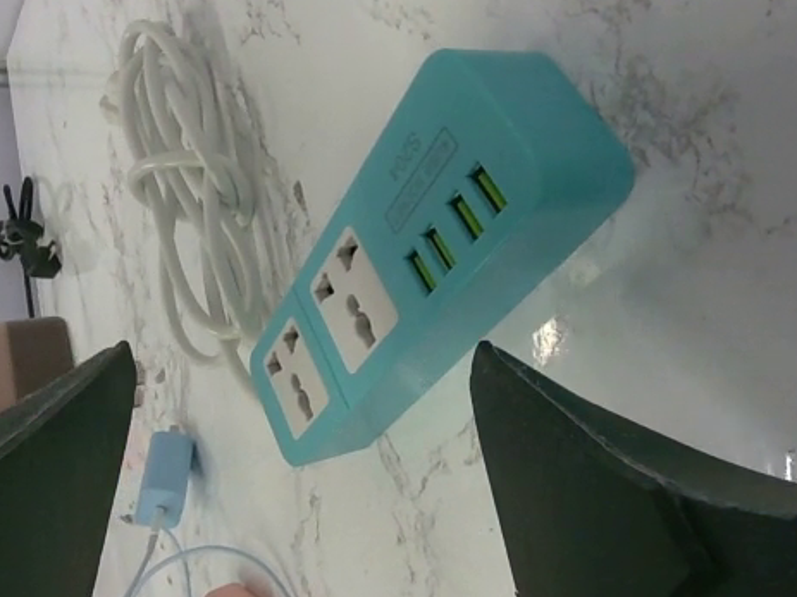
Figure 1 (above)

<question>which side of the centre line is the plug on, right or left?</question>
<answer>left</answer>
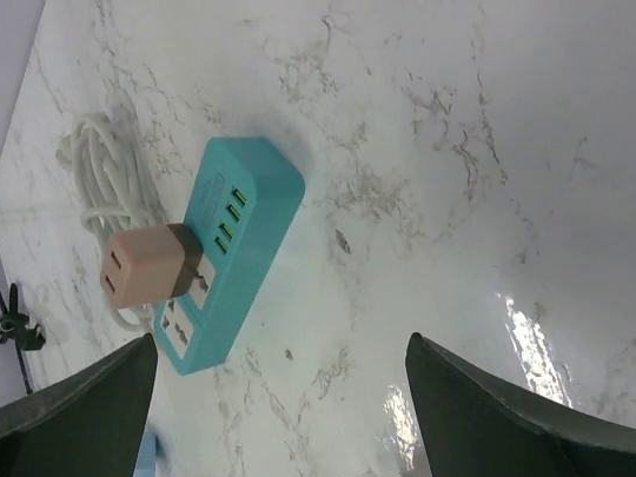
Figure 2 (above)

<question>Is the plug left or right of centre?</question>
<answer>left</answer>
